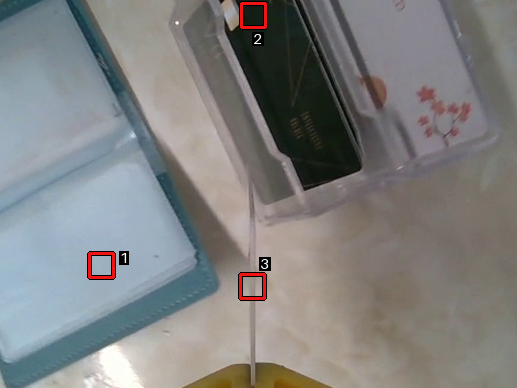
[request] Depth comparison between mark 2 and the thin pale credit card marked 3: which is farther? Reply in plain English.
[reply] From the camera's viewpoint, the farther of mark 2 and the thin pale credit card marked 3 is the thin pale credit card marked 3.
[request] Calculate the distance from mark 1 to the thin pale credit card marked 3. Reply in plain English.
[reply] From mark 1 to the thin pale credit card marked 3 it is 7.0 centimeters.
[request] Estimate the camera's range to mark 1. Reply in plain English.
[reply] Mark 1 is at a depth of 17.9 centimeters.
